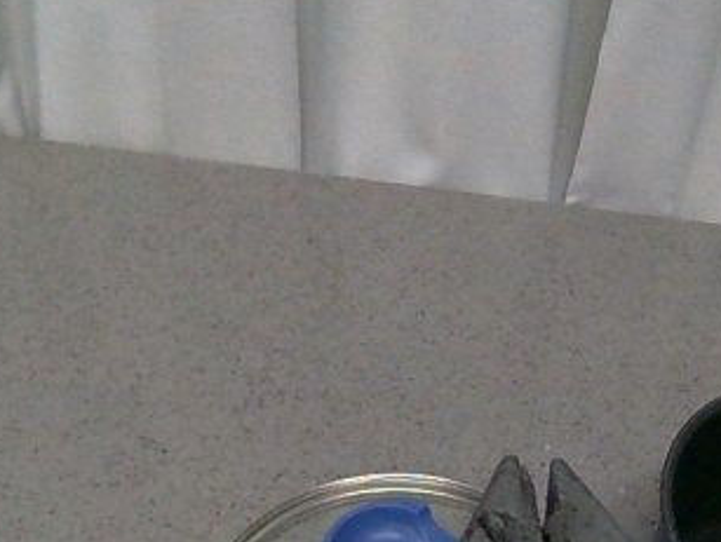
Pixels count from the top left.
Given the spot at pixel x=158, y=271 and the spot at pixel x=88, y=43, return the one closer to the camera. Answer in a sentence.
In the depth comparison of the spot at pixel x=158, y=271 and the spot at pixel x=88, y=43, the closer one is the spot at pixel x=158, y=271.
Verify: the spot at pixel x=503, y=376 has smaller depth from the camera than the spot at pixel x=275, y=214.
Yes
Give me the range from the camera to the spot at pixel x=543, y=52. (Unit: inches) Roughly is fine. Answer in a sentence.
The estimated depth of the spot at pixel x=543, y=52 from the camera is 24 inches.
